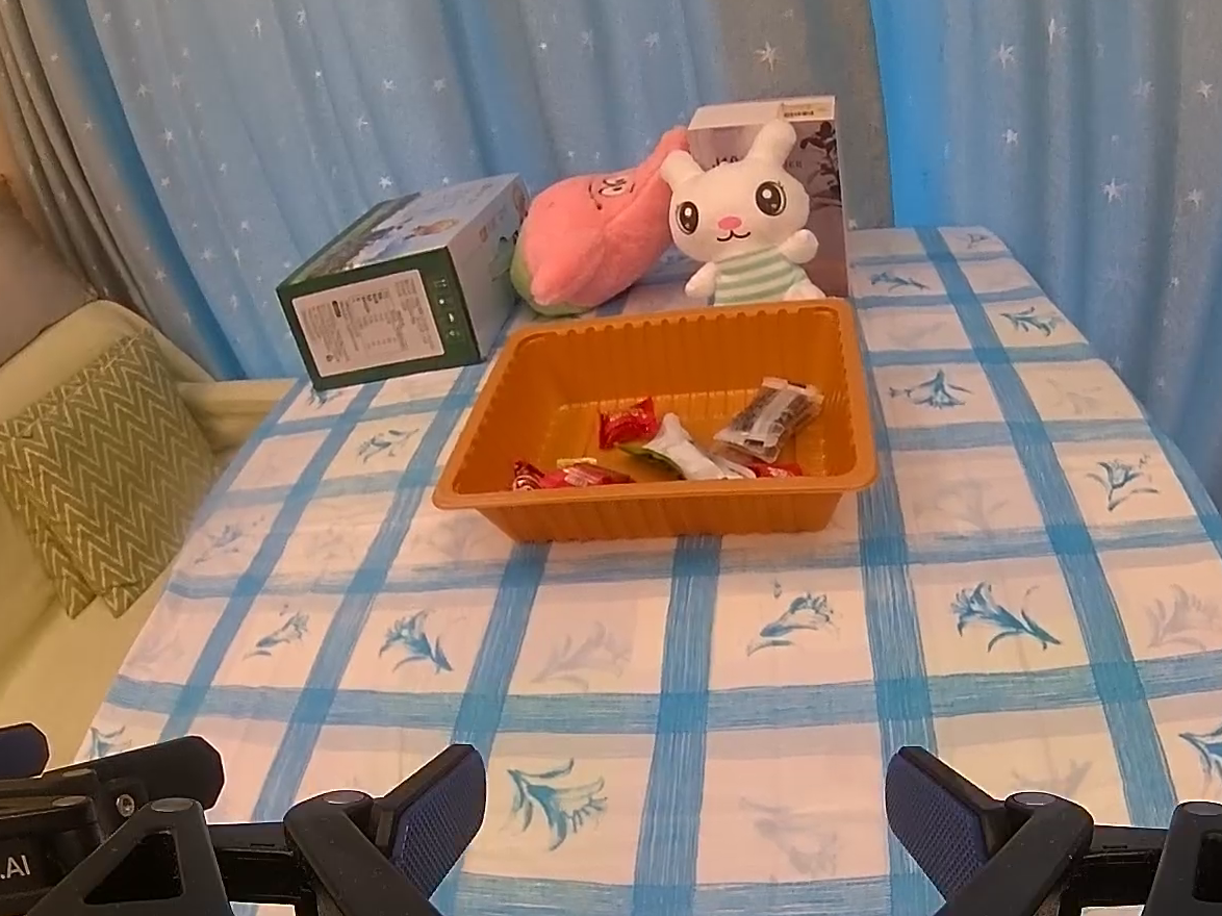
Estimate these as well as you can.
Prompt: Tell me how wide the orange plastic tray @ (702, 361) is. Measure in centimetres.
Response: around 27.3 cm

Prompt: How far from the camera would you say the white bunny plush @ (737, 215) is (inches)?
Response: around 23.6 in

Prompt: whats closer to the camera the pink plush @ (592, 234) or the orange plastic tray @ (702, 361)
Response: the orange plastic tray

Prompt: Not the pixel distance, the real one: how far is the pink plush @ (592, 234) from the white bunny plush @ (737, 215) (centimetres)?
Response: around 16.8 cm

